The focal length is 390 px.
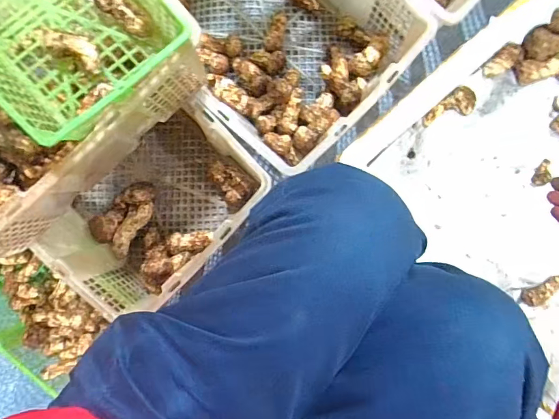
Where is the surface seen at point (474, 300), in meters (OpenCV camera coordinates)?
(0.164, 0.077, 0.326)

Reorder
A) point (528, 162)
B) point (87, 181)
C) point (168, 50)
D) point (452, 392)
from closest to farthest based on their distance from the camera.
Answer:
point (452, 392)
point (168, 50)
point (87, 181)
point (528, 162)

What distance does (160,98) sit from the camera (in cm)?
56.4

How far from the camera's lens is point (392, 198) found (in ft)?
1.098

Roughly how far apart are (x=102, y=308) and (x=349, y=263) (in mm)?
487

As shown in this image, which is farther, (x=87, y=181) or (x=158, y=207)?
(x=158, y=207)

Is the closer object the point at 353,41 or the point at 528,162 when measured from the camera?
the point at 528,162

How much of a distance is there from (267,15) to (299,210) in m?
0.592

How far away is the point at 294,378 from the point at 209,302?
0.094 metres

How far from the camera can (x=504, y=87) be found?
0.678 metres

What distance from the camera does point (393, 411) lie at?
0.995 feet

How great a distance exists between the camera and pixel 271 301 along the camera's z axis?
316 millimetres

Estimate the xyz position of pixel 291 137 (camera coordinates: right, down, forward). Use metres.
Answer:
(0.024, -0.135, 0.739)

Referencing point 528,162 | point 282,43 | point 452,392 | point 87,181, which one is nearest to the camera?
point 452,392

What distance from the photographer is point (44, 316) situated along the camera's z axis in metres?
0.723

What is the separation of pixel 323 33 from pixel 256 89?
0.180 m

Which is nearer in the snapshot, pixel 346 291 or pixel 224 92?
pixel 346 291

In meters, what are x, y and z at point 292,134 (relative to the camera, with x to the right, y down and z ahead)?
(0.025, -0.139, 0.736)

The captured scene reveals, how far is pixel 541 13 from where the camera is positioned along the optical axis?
64.7 centimetres

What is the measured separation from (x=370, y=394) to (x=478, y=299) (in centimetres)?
12.0

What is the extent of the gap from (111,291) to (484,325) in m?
0.605

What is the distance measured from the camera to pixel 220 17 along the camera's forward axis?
791 millimetres

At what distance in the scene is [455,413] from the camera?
29.3 centimetres
